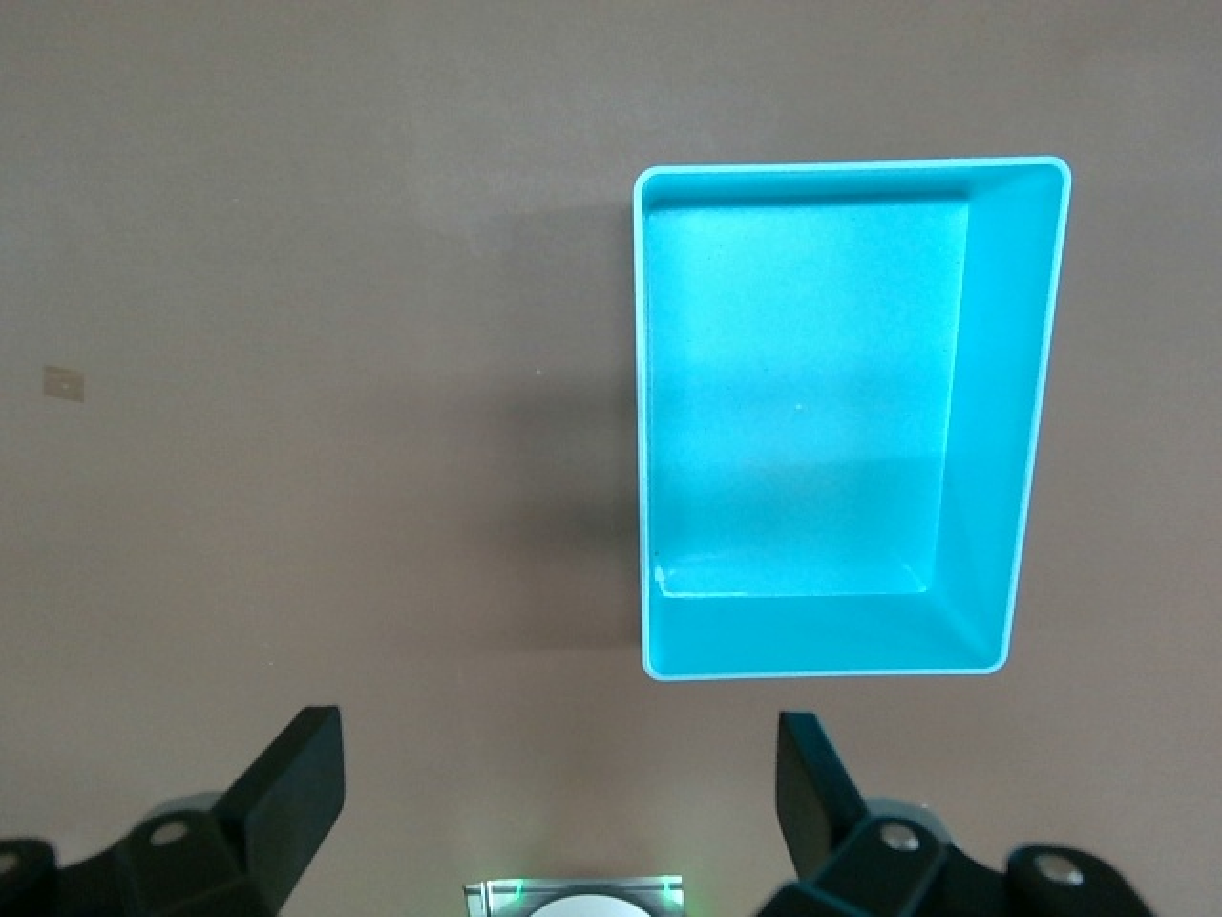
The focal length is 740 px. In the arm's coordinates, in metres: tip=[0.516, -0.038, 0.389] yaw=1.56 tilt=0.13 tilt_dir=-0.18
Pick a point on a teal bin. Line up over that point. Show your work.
Teal bin: pixel (846, 316)
Going straight down, the gripper lands at: (607, 413)
Gap right in the image ≈ 0.170 m
Gap up in the image ≈ 0.068 m
Image right, in the arm's axes = (cos(yaw), sin(yaw)) = (cos(1.56), sin(1.56)) = (0.011, 1.000)
Image up, in the arm's axes = (-sin(yaw), cos(yaw)) = (-1.000, 0.011)
Move = gap right · image right + gap up · image up = 0.170 · (0.011, 1.000) + 0.068 · (-1.000, 0.011) = (-0.066, 0.171) m
Goal = tip + move = (0.516, -0.038) + (-0.066, 0.171) = (0.450, 0.133) m
Distance to move = √((-0.066)² + 0.171²) = 0.183 m
Lined up already (within 0.02 m)? 0.183 ≥ 0.02, so no
